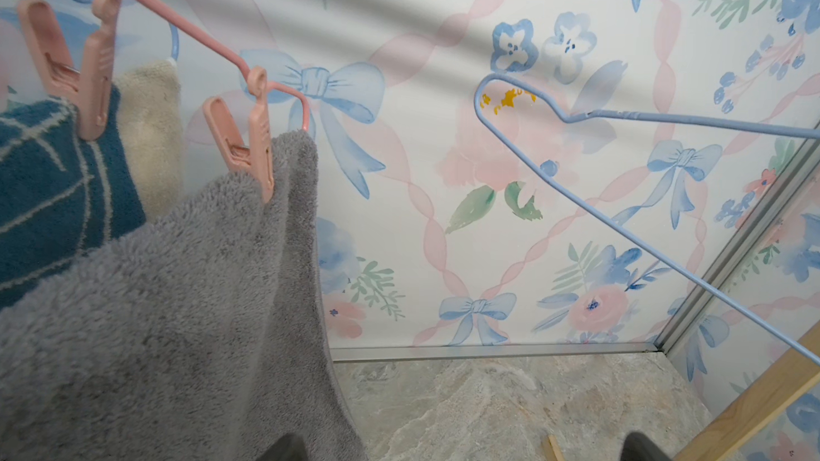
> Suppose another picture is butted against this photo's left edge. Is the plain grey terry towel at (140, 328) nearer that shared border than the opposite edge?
Yes
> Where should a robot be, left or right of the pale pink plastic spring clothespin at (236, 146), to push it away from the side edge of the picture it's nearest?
Left
